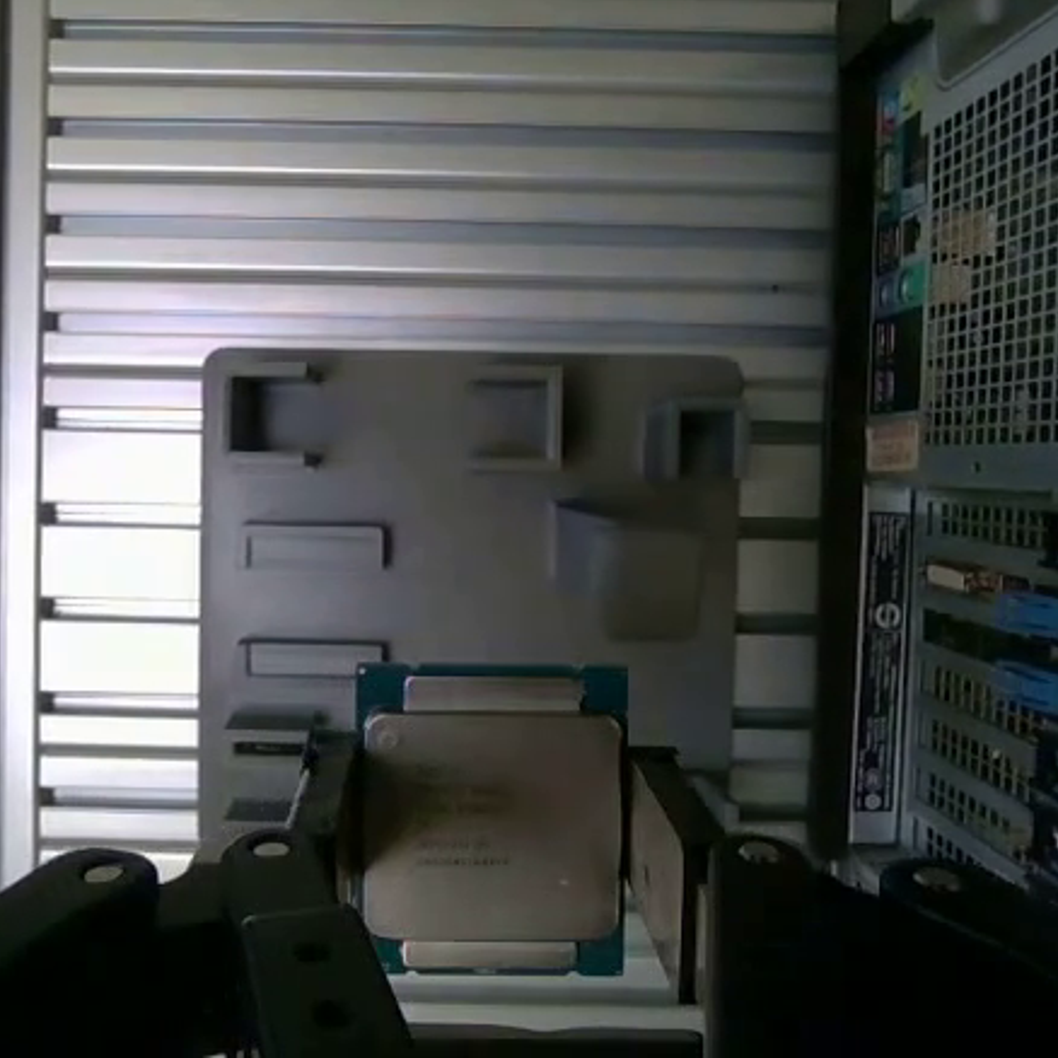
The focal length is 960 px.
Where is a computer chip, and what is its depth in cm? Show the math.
Position in the image: (486, 803)
Endpoints: (489, 713), (489, 940)
Size in pixels = 940 − 713 = 227 px
True size ≈ 3.8 cm
Distance = focal length × true size / size in pixels = 960 × 3.8 / 227 = 16.1 cm
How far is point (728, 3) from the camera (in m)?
0.38
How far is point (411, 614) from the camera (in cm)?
38.8
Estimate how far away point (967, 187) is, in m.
0.31
